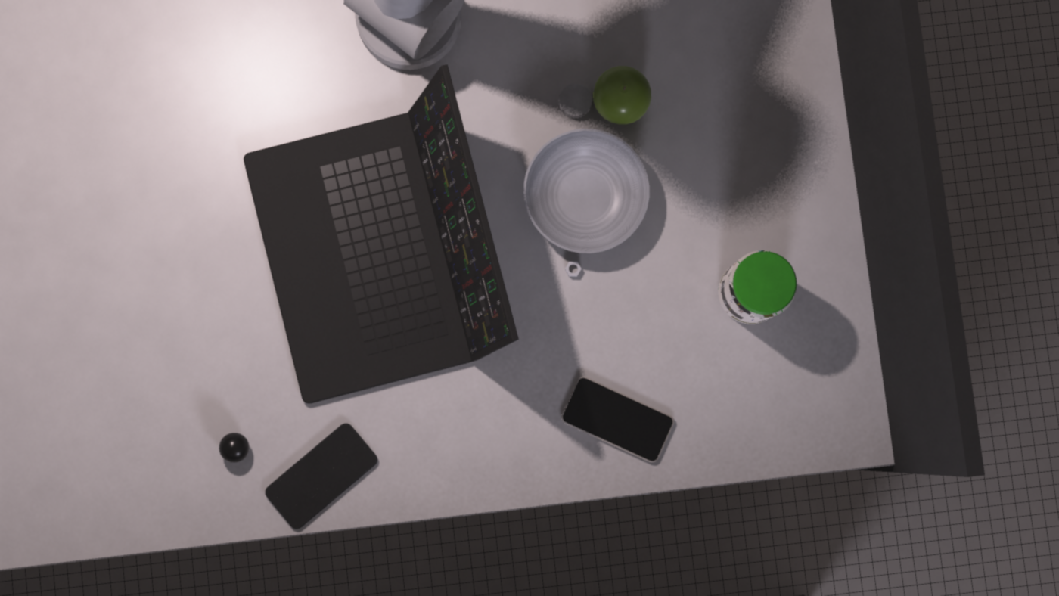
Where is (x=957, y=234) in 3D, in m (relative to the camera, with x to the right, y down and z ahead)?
(0.840, -0.124, 3.082)

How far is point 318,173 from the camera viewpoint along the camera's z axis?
2.118 meters

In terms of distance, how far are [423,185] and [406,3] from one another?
0.895ft

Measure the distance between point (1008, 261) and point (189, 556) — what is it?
1690 mm

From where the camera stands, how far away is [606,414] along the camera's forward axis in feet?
6.881

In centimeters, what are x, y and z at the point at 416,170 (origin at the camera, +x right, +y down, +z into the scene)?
(-15.3, -17.2, 212.1)

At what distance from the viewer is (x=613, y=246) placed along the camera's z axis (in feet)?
6.830

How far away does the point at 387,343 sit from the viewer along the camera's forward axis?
6.880ft

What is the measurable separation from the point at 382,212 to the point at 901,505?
4.576 feet

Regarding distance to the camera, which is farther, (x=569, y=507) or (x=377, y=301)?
(x=569, y=507)

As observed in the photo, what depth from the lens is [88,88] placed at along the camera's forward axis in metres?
2.137

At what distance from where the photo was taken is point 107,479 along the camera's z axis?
2087 millimetres

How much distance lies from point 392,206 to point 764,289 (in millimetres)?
510

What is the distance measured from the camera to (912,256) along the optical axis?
1899 mm

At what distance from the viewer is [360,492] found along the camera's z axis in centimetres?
209.1

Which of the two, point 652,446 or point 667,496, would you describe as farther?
point 667,496

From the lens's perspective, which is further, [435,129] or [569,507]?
[569,507]
